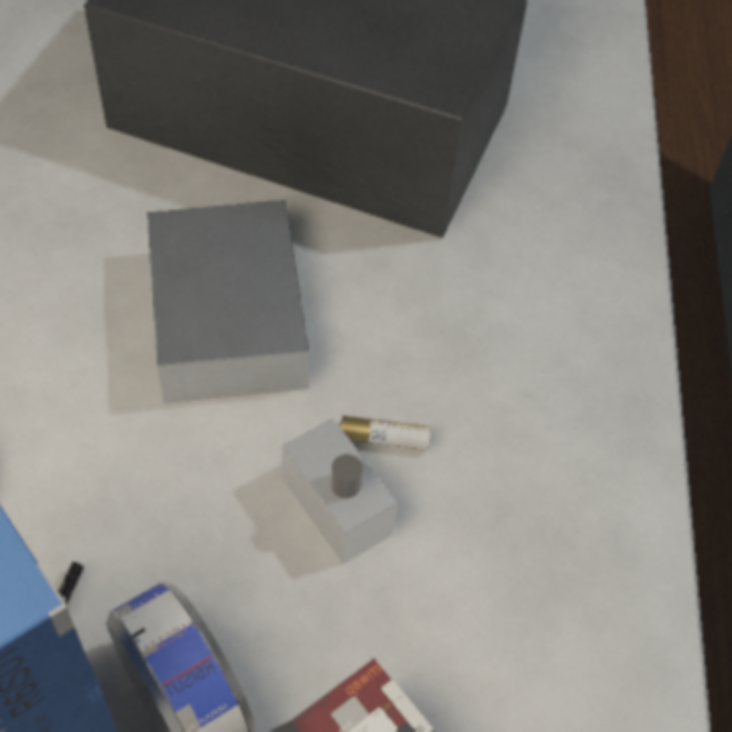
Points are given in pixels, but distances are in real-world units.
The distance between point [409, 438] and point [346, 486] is 7 cm.
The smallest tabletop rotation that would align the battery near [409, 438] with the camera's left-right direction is 6 deg.
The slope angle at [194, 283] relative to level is 0 deg.
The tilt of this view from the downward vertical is 34 deg.
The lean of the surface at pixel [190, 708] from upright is 52 deg.
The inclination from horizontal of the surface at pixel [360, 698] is 0 deg.
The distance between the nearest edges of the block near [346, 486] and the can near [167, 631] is 9 cm.
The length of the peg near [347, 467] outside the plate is 2 cm.
